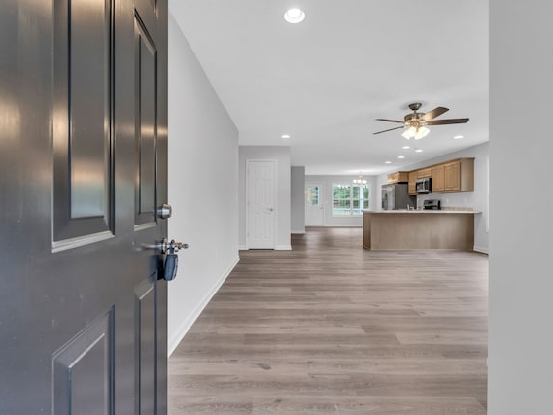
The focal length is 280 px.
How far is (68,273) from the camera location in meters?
0.48

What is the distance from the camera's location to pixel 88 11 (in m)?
0.55

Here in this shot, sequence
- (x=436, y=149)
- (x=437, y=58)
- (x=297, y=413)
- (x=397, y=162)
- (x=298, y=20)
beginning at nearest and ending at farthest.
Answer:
(x=297, y=413) < (x=298, y=20) < (x=437, y=58) < (x=436, y=149) < (x=397, y=162)

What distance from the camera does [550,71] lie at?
762 millimetres

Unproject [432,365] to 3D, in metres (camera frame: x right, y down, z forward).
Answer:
(1.00, 1.02, 1.73)

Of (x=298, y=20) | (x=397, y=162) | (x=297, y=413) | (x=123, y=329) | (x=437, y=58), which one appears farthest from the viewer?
(x=397, y=162)

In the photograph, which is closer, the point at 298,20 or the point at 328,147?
the point at 298,20

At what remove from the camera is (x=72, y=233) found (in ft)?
1.63

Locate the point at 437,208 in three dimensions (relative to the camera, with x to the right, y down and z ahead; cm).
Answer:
(458, 3, 763)

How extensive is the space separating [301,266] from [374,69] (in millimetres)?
3034

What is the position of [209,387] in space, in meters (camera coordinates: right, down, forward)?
(-0.37, 1.01, 1.57)

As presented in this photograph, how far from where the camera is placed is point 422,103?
3460mm

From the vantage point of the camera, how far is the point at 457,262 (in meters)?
4.79

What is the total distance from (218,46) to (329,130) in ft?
9.77

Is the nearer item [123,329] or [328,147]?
[123,329]

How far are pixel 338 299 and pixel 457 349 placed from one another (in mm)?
1191

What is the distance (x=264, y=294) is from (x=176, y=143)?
6.30 feet

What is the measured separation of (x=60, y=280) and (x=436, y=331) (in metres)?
2.55

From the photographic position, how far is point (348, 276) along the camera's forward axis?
391 centimetres

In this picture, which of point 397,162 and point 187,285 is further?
point 397,162

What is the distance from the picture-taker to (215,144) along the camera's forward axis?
3.20 meters

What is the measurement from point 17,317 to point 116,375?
1.20 feet

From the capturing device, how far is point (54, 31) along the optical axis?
452 millimetres
